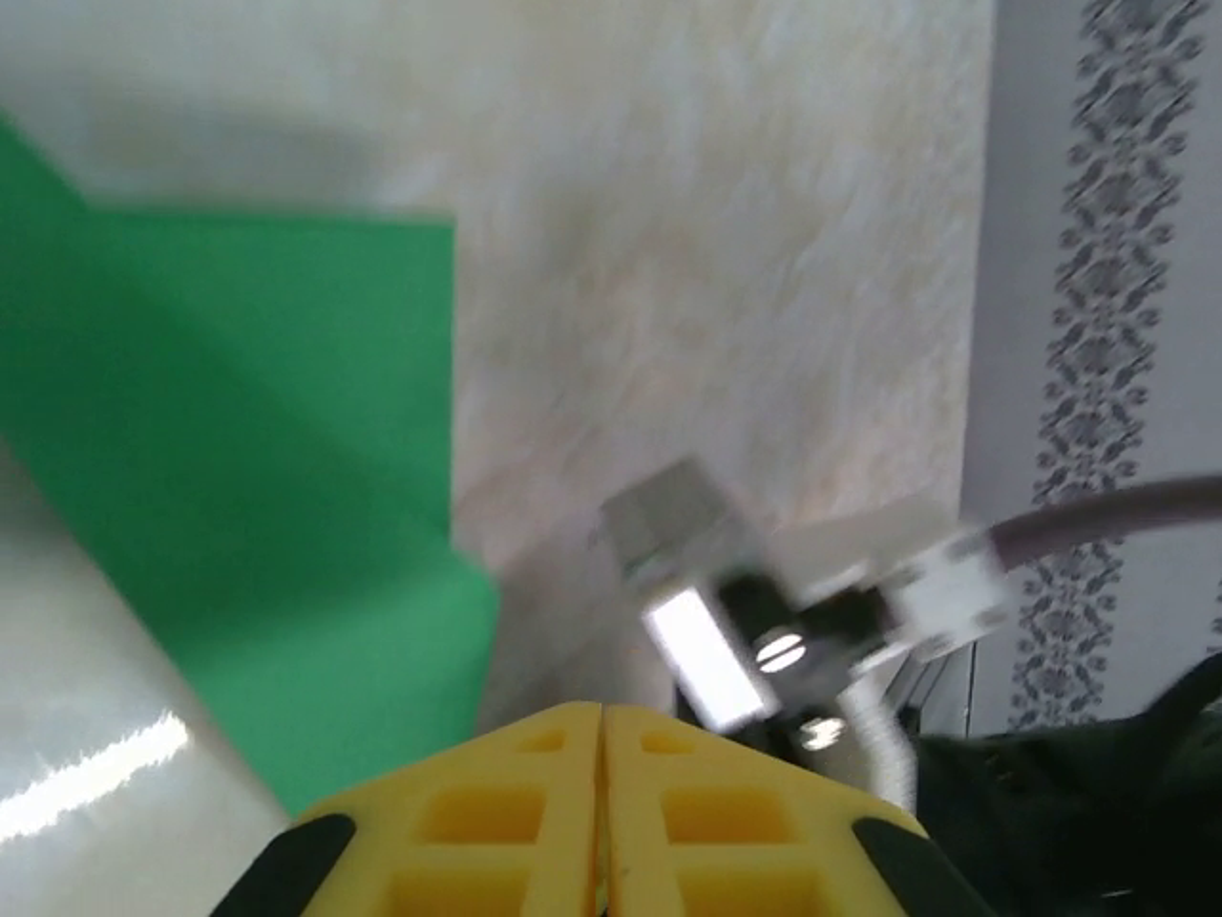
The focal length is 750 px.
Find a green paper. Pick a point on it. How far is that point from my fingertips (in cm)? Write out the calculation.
Where the fingertips would meet: at (605, 739), depth ~ 9.4 cm
Green paper: at (226, 383), depth ~ 12.1 cm
Ahead = object depth - fingertip depth = 12.1 - 9.4 = 2.7 cm
Right of the fingertips ~ -6.1 cm
Down from the fingertips ~ -4.7 cm
Straight-line distance = sqrt(ahead**2 + right**2 + down**2) = sqrt(2.7**2 + (-6.1)**2 + (-4.7)**2) = 8.2 cm
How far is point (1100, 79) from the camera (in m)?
0.531
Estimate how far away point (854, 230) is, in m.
0.332
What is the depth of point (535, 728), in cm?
8.2
